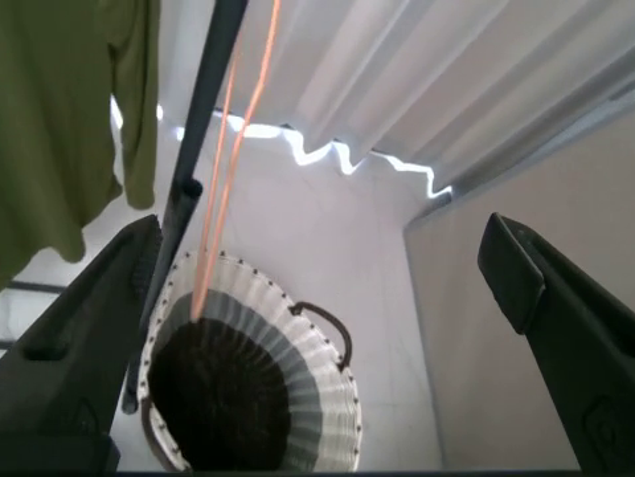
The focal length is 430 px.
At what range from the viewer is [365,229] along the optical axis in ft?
5.124

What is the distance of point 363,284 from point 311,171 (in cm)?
44.0

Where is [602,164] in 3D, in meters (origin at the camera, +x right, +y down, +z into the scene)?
(0.700, -0.180, 1.097)

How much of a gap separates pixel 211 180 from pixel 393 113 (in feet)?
2.080

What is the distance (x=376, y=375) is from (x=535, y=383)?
0.430 metres

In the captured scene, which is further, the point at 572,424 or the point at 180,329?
the point at 180,329

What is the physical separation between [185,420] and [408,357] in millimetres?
715

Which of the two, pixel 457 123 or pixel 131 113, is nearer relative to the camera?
pixel 131 113

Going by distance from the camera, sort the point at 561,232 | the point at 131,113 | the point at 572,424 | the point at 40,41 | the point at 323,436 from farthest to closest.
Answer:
the point at 561,232, the point at 323,436, the point at 131,113, the point at 40,41, the point at 572,424

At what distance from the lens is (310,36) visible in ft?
3.883

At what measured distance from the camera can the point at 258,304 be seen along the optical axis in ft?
2.886

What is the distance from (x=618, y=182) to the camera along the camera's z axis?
3.480 feet

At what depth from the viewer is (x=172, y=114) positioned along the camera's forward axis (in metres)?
1.349

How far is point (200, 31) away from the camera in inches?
41.88

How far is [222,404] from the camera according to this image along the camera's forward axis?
1109 millimetres

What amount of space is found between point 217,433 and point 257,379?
166 millimetres

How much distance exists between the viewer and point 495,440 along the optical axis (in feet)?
3.886

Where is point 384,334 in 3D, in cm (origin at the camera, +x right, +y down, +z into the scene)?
(21.7, 30.8, 141.2)

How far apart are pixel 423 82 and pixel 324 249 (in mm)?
600

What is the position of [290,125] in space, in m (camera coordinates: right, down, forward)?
(-0.094, -0.405, 1.546)

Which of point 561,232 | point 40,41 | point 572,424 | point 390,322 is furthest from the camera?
point 390,322

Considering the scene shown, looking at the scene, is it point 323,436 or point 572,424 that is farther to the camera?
point 323,436

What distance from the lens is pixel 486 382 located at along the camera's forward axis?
48.97 inches
